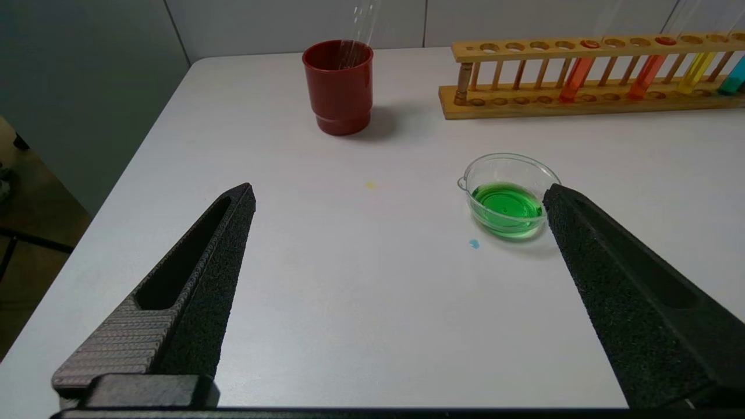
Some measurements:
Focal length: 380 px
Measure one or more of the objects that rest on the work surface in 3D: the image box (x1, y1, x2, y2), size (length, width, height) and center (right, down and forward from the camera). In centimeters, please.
glass bowl: [457, 153, 561, 239], [9.5, 8.7, 2.8], [13.2, -1.7, 37.7] cm

